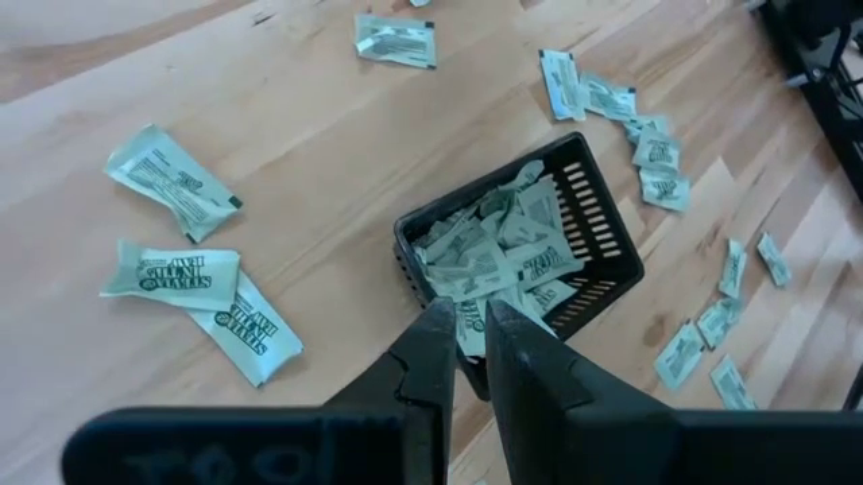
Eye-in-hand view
Fingertip proximity: the bin located at (593,256) or the small pale strip located at (468,321)?
small pale strip
